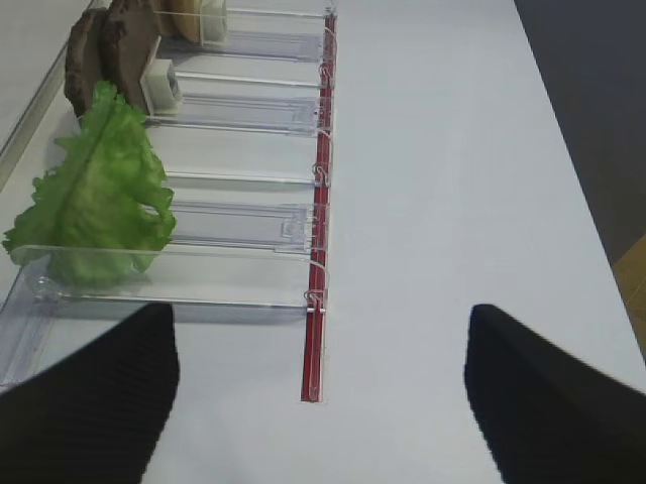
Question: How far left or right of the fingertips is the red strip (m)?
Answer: Left: 0.003 m

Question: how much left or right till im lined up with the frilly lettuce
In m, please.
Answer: Left: 0.131 m

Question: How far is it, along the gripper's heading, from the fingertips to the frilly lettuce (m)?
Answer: 0.169 m

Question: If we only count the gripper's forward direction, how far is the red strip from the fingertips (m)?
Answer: 0.171 m

